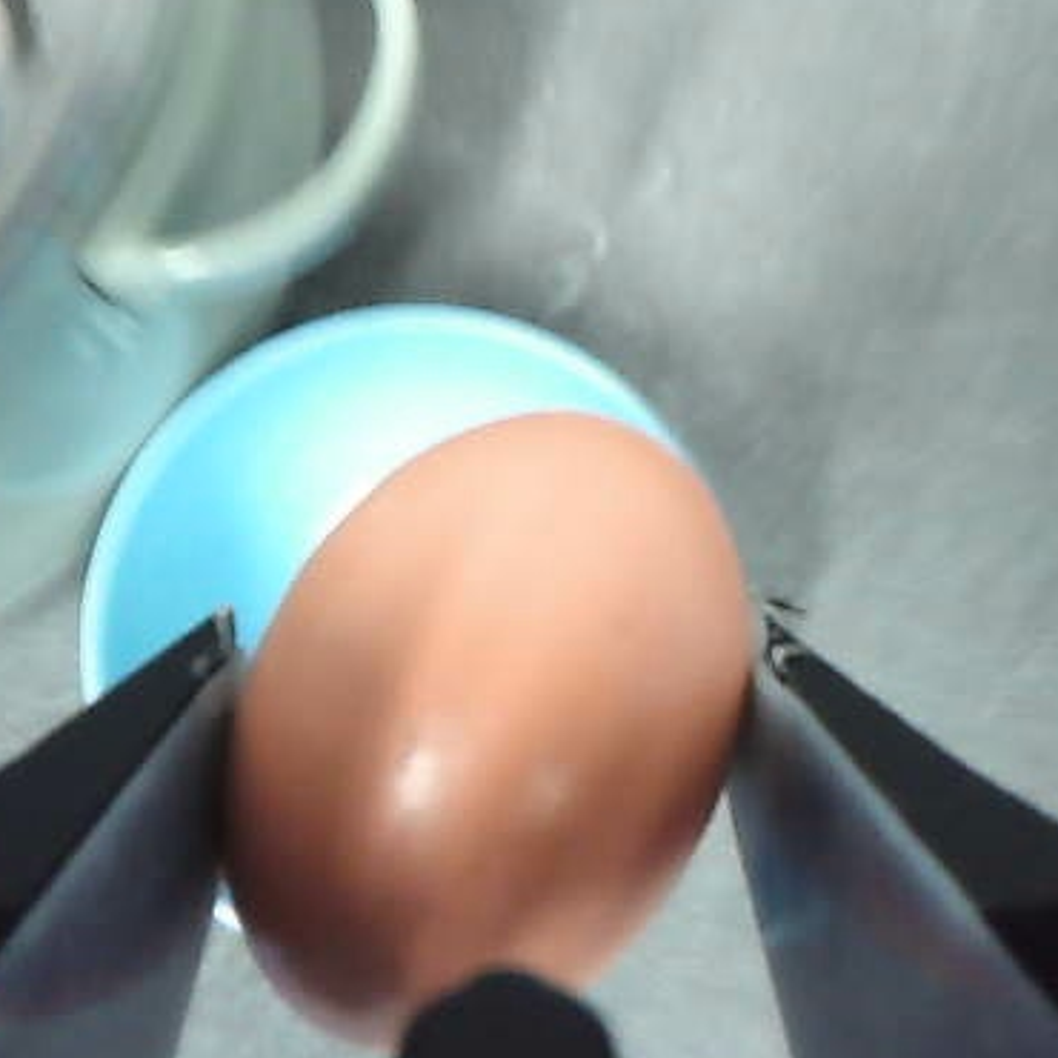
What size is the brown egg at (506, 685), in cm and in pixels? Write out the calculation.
True size ≈ 5.5 cm
Endpoints: (337, 1026), (633, 433)
Size in the image = √((633 - 337)² + (1026 - 433)²) = 663 px
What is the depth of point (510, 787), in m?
0.094
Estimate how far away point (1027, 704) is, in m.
0.284
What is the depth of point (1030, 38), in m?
0.313
